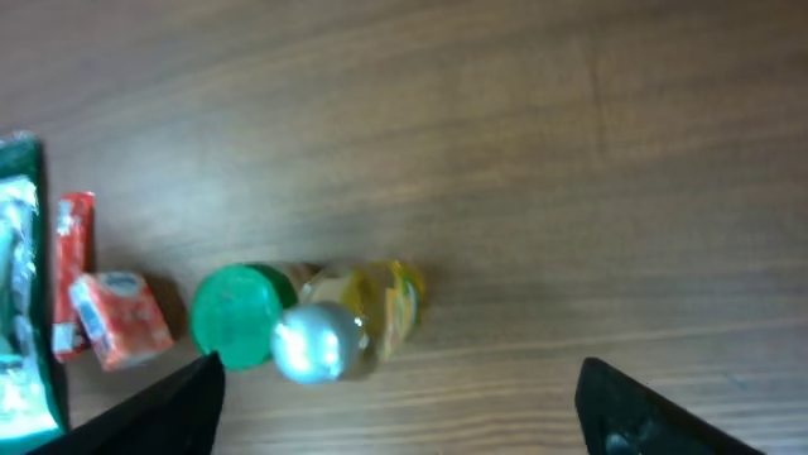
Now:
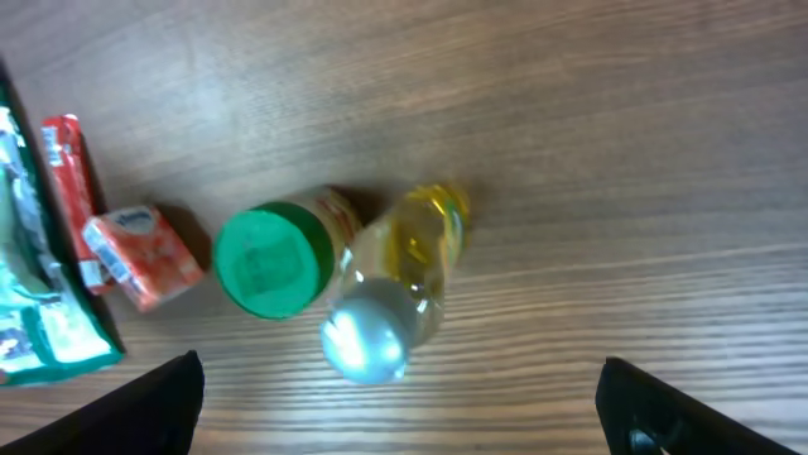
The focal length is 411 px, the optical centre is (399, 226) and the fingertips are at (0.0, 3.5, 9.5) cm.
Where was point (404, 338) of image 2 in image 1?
[342, 340]
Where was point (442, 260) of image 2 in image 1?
[388, 307]
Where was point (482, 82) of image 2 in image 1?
[438, 184]
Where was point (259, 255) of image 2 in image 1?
[232, 306]
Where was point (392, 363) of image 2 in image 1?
[330, 362]
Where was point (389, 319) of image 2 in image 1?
[332, 323]
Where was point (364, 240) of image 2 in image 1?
[326, 281]
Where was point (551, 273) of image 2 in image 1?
[498, 351]
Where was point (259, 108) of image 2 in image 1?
[253, 195]
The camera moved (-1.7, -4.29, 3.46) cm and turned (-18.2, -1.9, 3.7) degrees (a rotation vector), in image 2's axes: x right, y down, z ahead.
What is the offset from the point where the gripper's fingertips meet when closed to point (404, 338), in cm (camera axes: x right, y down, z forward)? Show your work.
Same point in image 1: (342, 340)
Lens distortion: small
Corrected for the turn = (342, 340) rotated by (18.2, 1.9, -3.7) degrees = (361, 209)
Parallax in y = 209 - 338 = -129 px
Pixels from centre = 209 - 226 = -17 px
Depth = (focal length * move down - pixels from centre * move ahead) / parallax = (411 * (-4.29) - (-17) * 3.46) / (-129) = (-1763.19 - (-58.82)) / (-129) = -1704.37 / (-129) = 13.2 cm
Right of the camera = (x - centre x) * depth / focal length = (404 - 399) * 13.2 / 411 = 0.2 cm
Down from the camera = (y - centre y) * depth / focal length = (338 - 226) * 13.2 / 411 = 3.6 cm
From the fingertips = (right, down, depth) - fingertips = (0.2, 3.6, 13.2) - (0.0, 3.5, 9.5) = (0.2, 0.1, 3.7) cm
If I closed now, would that point be between the fingertips? no
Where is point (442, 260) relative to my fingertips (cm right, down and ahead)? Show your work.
Same point in image 1: (388, 307)
Lens distortion: small
Corrected for the turn = (388, 307) rotated by (18.2, 1.9, -3.7) degrees = (403, 175)
Parallax in y = 175 - 260 = -85 px
Pixels from centre = 175 - 226 = -51 px
Depth = (focal length * move down - pixels from centre * move ahead) / parallax = (411 * (-4.29) - (-51) * 3.46) / (-85) = (-1763.19 - (-176.46)) / (-85) = -1586.73 / (-85) = 18.7 cm
Right of the camera = (x - centre x) * depth / focal length = (442 - 399) * 18.7 / 411 = 2.0 cm
Down from the camera = (y - centre y) * depth / focal length = (260 - 226) * 18.7 / 411 = 1.5 cm
From the fingertips = (right, down, depth) - fingertips = (2.0, 1.5, 18.7) - (0.0, 3.5, 9.5) = (2.0, -2.0, 9.2) cm
If I closed now, would that point be between the fingertips? no
